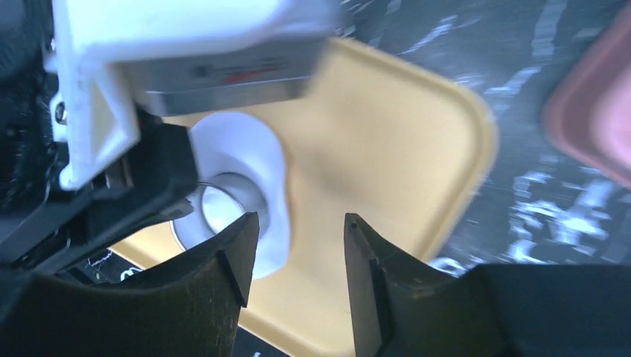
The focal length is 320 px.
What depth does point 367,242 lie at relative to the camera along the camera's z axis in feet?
0.335

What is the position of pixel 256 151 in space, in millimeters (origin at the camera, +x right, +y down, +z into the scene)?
(-40, -20, 216)

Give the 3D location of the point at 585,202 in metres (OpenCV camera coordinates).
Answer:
(0.147, 0.011, 0.174)

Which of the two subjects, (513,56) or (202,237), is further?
(202,237)

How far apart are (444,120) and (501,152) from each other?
0.119 feet

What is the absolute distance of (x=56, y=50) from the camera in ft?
0.260

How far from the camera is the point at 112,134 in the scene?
3.12 inches

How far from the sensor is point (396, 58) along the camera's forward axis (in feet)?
0.595

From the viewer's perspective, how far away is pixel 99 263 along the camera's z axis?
0.303 metres

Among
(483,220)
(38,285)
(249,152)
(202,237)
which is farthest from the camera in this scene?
(202,237)

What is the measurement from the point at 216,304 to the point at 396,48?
160 millimetres

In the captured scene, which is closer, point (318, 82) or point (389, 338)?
point (389, 338)

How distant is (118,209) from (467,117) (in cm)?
17.2

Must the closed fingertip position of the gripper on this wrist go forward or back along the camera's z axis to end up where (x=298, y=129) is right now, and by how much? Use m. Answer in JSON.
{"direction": "forward", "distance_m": 0.058}

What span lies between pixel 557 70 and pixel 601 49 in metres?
0.018

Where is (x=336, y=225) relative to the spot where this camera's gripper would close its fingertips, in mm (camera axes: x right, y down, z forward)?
(22, 12, 68)

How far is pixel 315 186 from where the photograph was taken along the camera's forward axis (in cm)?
21.4

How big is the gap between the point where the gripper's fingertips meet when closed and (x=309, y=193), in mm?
68

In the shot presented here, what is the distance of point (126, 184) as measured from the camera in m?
0.094

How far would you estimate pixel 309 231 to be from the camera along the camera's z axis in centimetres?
22.5

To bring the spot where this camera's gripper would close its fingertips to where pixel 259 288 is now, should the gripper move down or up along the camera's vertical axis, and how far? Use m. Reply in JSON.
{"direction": "down", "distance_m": 0.065}

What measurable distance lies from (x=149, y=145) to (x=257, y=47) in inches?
1.85

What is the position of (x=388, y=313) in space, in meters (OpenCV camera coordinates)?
(0.014, 0.026, 0.064)

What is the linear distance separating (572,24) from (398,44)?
0.270 ft

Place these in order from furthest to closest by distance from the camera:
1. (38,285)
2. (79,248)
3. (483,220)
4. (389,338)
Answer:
(483,220) → (79,248) → (389,338) → (38,285)

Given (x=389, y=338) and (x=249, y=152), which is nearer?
(x=389, y=338)

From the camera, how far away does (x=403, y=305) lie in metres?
0.053
